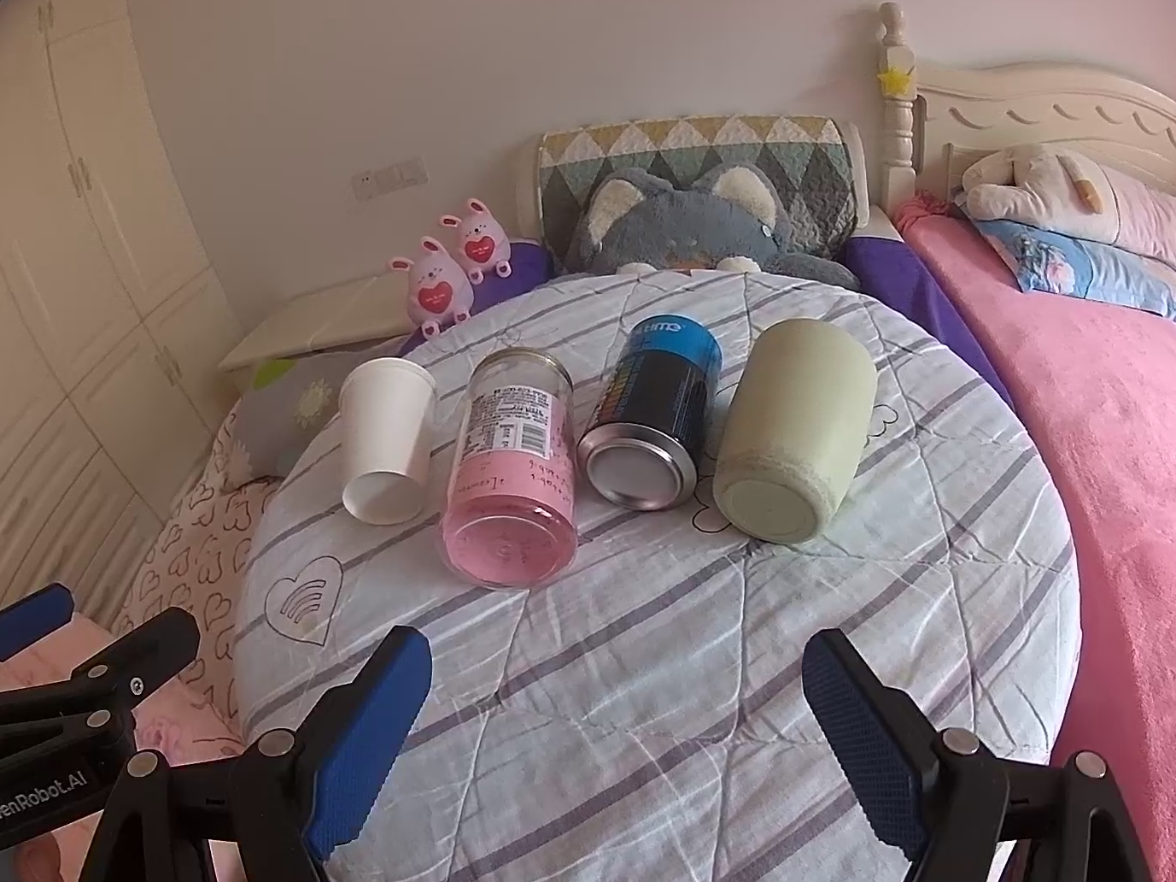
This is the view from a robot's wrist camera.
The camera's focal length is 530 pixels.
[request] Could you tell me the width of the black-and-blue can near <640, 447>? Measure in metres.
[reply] ~0.057 metres
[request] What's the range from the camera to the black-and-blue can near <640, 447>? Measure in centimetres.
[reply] ~25.9 centimetres
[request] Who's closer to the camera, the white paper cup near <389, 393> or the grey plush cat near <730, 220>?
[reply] The white paper cup
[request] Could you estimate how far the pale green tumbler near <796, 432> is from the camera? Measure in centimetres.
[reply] ~23.0 centimetres
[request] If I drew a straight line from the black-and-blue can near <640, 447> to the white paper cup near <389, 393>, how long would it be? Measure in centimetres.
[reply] ~17.2 centimetres
